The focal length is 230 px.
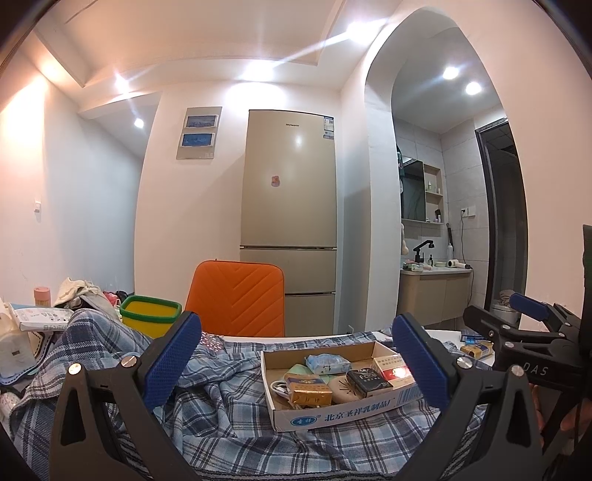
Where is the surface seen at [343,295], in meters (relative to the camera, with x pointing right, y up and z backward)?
(0.385, -0.378, -1.735)

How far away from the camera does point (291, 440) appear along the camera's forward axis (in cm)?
19.5

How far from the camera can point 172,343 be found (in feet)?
0.268

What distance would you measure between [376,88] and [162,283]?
223.4 cm

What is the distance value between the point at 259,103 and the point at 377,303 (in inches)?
72.64

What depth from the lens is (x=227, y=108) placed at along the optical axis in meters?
1.625

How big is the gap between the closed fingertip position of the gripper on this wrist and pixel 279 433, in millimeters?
204

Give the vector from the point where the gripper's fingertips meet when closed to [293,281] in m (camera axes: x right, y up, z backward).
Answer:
(-0.007, -0.149, -1.066)

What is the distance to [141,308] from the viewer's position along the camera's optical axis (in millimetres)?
427

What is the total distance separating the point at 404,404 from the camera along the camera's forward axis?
0.804ft

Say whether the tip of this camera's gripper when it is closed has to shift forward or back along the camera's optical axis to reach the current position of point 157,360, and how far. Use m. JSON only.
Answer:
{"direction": "back", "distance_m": 0.061}

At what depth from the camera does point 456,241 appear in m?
1.873

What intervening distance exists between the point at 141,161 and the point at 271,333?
380.6cm

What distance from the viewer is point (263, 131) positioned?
1.173 m

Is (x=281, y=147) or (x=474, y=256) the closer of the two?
(x=281, y=147)

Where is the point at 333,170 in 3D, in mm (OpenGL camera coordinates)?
(224, 438, -1244)

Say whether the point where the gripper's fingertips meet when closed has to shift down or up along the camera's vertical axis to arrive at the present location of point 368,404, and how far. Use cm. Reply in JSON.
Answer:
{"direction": "down", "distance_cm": 16.8}

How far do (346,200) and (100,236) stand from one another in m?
2.999

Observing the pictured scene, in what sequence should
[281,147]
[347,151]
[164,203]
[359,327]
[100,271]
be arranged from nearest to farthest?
[281,147] → [359,327] → [164,203] → [347,151] → [100,271]

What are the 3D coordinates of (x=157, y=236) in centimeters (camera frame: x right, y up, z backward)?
(-107.2, 8.1, -154.3)

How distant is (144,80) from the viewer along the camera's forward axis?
4.471 ft

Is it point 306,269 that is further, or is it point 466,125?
point 466,125

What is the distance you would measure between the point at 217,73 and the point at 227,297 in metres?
1.933

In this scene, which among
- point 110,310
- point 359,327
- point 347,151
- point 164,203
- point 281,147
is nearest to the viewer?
point 110,310

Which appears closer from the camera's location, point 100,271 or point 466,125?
point 466,125

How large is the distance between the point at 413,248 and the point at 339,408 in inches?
77.77

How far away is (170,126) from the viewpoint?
1542 mm
